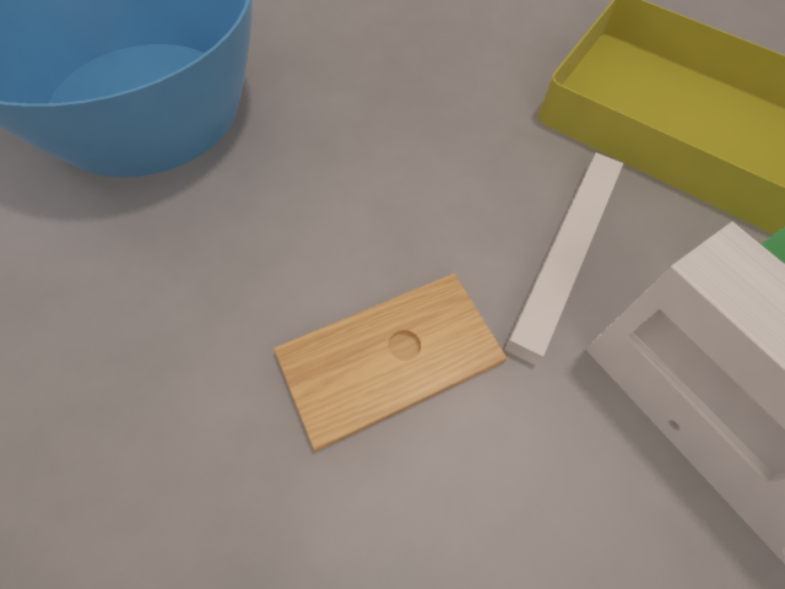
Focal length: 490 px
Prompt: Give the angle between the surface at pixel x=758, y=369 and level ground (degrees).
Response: 90°

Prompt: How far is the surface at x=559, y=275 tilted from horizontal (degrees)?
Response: 0°

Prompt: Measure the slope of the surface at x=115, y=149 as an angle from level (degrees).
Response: 70°

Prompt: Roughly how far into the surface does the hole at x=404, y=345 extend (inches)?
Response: 0.2 inches

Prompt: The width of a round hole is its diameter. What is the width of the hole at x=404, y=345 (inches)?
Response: 0.7 inches

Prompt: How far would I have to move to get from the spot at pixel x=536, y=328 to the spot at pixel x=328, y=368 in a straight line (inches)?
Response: 4.8 inches

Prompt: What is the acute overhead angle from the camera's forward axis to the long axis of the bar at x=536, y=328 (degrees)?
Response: 25°

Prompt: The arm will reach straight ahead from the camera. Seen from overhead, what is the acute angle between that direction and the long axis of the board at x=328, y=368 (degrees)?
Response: 60°

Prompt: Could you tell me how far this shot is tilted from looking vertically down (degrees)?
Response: 28°

